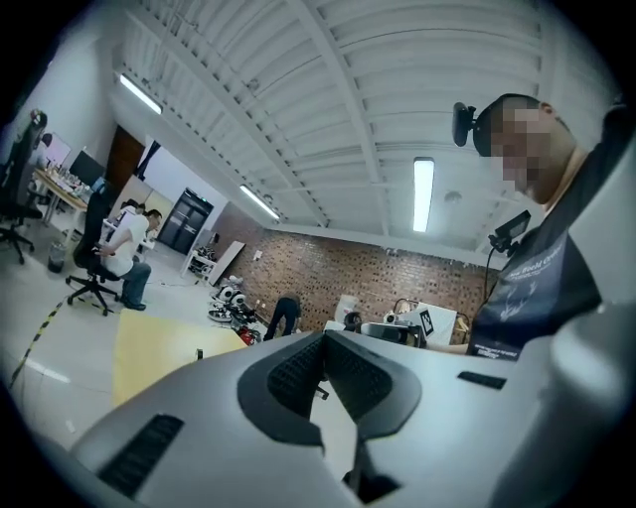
How far off is the tape near (198, 353) from whoever took this picture, in m? Use a full sentence.
The tape near (198, 353) lies at roughly 0.41 m from the camera.

The surface at (213, 191) is it farther from camera than the surface at (268, 156)? (yes/no)
Yes.

Looking at this photo, what's the depth of the surface at (284, 187), in m? Use a full sentence.
From the lens, the surface at (284, 187) is about 3.03 m away.

What's farther from the viewpoint: the surface at (266, 299) or the surface at (300, 322)? Use a full sentence.
Ranking the surface at (266, 299) and the surface at (300, 322) by depth, the farther comes out as the surface at (266, 299).

Estimate the true distance between the surface at (284, 187) and the surface at (268, 156). In m, please. Use a full sentence.
The surface at (268, 156) lies at a distance from the surface at (284, 187) of about 1.01 m.

